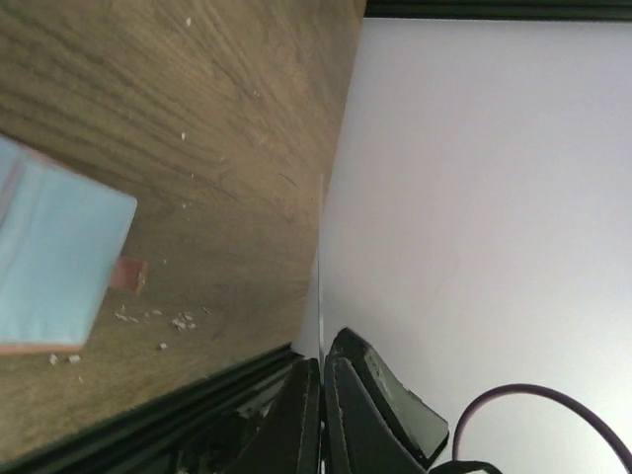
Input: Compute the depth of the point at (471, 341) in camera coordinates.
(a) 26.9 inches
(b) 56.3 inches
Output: a
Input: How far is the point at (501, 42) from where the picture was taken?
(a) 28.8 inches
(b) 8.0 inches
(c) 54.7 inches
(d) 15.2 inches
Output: a
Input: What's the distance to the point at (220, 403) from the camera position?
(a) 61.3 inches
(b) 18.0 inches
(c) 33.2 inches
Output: b
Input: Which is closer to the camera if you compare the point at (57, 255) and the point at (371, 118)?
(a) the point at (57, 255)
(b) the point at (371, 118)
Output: a
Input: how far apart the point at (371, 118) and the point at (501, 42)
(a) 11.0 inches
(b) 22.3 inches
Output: a
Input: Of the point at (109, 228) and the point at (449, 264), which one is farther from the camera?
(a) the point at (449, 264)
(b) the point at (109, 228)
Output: a
